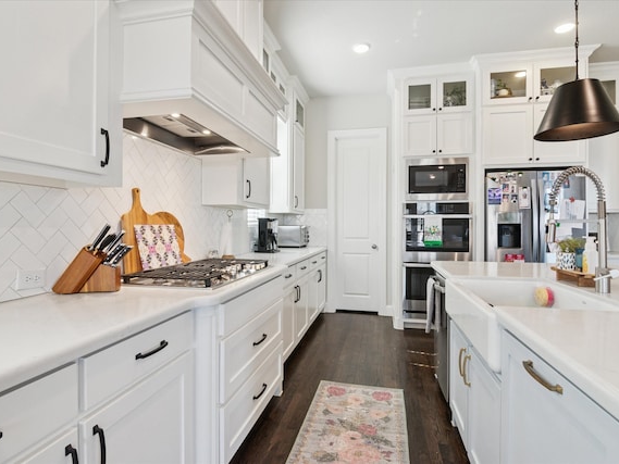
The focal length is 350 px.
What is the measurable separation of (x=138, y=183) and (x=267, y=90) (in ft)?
3.35

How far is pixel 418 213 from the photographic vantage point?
3987 mm

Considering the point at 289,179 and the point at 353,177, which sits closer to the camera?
the point at 289,179

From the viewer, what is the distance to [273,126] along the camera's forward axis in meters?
2.53

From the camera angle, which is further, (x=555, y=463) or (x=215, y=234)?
(x=215, y=234)

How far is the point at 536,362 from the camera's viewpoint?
0.93 meters

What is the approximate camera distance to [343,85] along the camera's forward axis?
4.39 m

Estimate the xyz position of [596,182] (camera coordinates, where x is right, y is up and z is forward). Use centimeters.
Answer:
(120, 21, 150)

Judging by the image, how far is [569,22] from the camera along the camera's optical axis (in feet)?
10.1

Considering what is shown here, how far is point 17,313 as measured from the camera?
43.1 inches

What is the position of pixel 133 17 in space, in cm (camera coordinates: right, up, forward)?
(-74, 90, 144)

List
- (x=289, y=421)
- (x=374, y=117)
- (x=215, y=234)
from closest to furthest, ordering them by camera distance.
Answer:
(x=289, y=421)
(x=215, y=234)
(x=374, y=117)

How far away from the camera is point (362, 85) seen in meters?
4.40

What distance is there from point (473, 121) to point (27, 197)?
3.96m

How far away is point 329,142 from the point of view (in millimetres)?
4768

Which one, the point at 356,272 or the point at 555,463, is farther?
the point at 356,272

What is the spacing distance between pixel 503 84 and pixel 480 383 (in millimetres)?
3437

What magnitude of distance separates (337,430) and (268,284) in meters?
0.94

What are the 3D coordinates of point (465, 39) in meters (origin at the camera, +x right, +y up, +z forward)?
(1.48, 1.84, 3.37)

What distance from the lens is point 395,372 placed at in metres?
2.85

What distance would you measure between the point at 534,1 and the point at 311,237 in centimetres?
326

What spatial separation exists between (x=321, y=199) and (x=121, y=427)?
401 cm

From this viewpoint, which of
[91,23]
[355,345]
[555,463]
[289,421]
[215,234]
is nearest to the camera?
[555,463]
